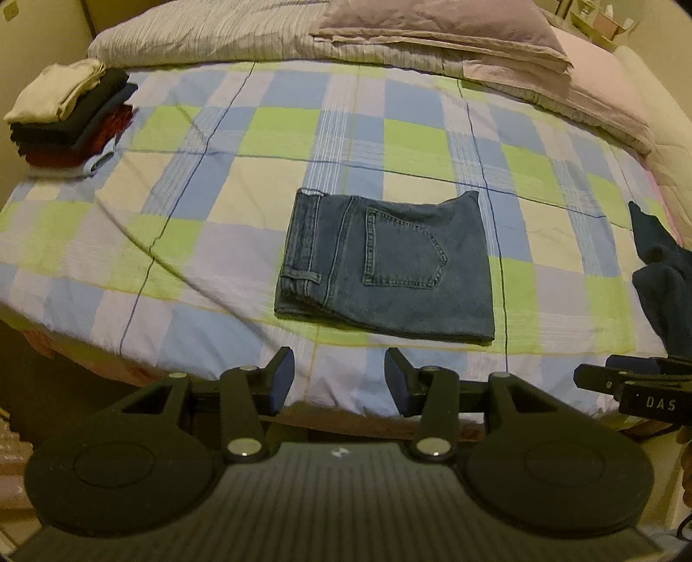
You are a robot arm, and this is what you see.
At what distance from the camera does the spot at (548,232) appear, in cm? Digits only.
54.5
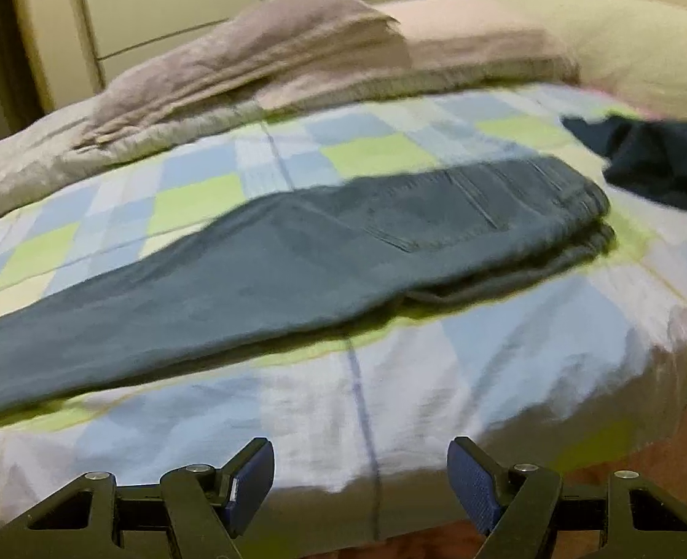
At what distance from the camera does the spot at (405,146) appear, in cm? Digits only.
69.3
